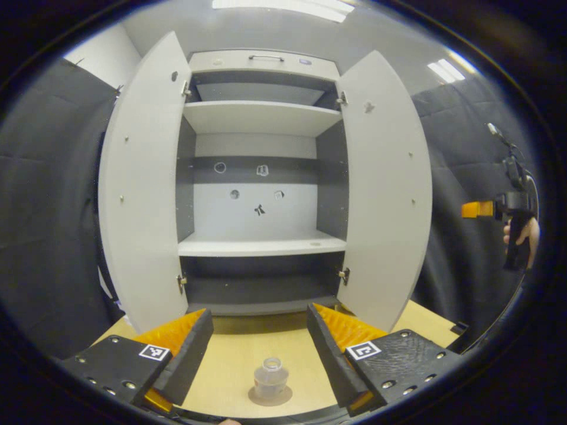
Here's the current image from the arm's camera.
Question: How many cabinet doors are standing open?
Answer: Two doors

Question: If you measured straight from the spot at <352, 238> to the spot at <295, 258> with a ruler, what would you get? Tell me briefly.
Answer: Looks like 319 mm.

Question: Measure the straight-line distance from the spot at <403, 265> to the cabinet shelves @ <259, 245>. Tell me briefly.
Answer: Roughly 390 mm.

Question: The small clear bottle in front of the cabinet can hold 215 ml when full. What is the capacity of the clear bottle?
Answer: 215 ml

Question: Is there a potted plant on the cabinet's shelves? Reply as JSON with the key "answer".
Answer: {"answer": "no"}

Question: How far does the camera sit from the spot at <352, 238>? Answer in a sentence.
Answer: That's 513 mm.

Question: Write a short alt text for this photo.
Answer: A fisheye view of a gripper facing an open white and grey cabinet, with a small clear bottle on the wooden surface in front.

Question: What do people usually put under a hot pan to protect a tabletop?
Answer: A trivet

